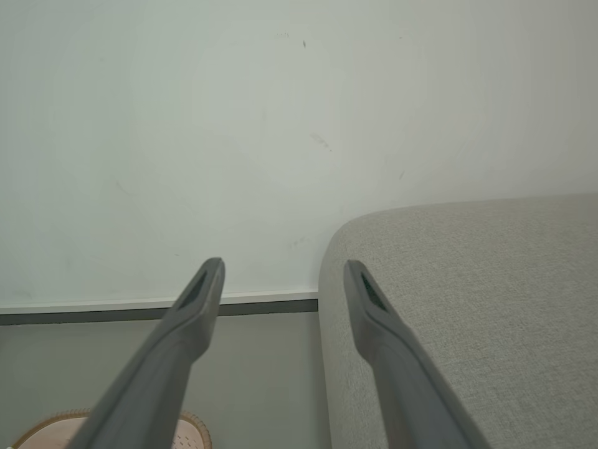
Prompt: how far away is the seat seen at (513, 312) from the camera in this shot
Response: 26.5 cm

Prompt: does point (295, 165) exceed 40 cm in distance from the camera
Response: yes

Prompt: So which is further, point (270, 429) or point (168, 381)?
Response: point (270, 429)

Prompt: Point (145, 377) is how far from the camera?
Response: 6.2 cm

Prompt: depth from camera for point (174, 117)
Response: 58.4 cm

